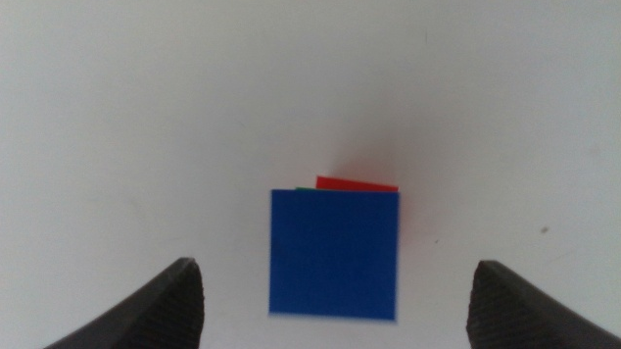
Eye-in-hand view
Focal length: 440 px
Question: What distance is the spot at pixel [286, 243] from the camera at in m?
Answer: 0.186 metres

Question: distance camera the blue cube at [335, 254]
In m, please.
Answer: 0.184 metres

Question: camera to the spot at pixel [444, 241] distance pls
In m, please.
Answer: 0.306 metres

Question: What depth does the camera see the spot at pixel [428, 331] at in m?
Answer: 0.304 metres

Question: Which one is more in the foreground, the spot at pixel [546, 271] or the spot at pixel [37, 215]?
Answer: The spot at pixel [546, 271]

